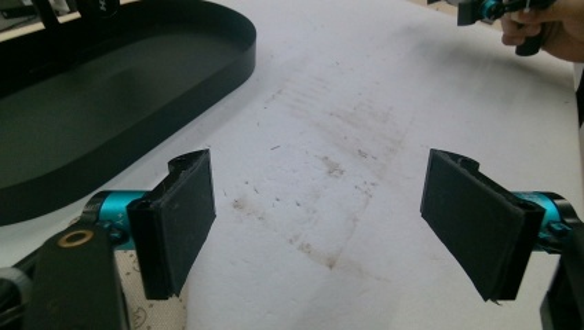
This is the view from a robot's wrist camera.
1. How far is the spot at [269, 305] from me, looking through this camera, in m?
0.158
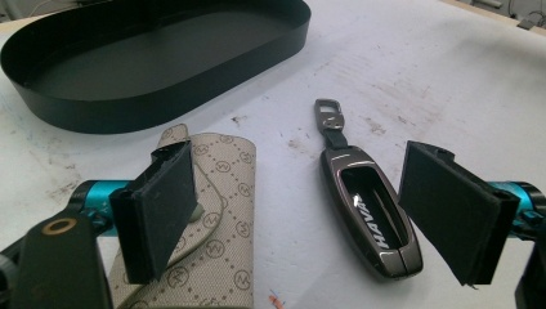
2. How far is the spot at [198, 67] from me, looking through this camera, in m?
0.266
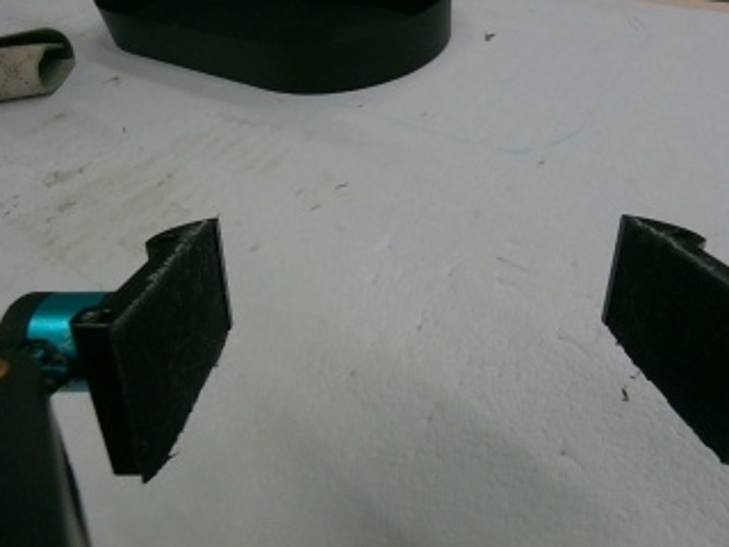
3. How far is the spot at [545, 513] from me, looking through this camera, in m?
0.123
